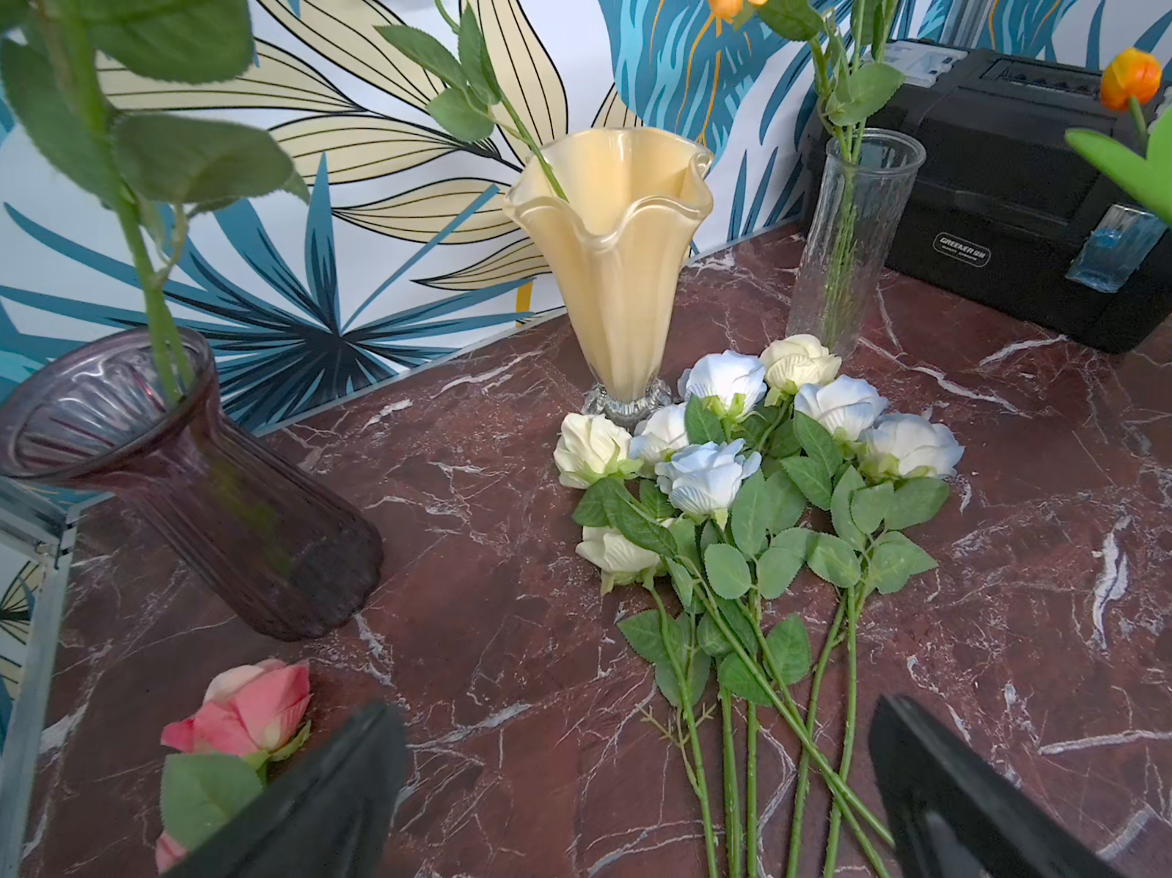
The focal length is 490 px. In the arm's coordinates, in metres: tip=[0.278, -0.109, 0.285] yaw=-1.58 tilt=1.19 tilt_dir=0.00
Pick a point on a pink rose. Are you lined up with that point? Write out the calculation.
Pink rose: pixel (254, 711)
Going straight down, the gripper lands at: (645, 842)
Gap right in the image ≈ -0.247 m
Gap up in the image ≈ 0.060 m
Image right, in the arm's axes = (cos(yaw), sin(yaw)) = (cos(-1.58), sin(-1.58)) = (-0.009, -1.000)
Image up, in the arm's axes = (-sin(yaw), cos(yaw)) = (1.000, -0.009)
Move = gap right · image right + gap up · image up = -0.247 · (-0.009, -1.000) + 0.060 · (1.000, -0.009) = (0.062, 0.246) m
Target = tip + move = (0.278, -0.109) + (0.062, 0.246) = (0.340, 0.137) m
Distance to move = √(0.062² + 0.246²) = 0.254 m
Lined up (within 0.02 m)? 0.254 ≥ 0.02, so no
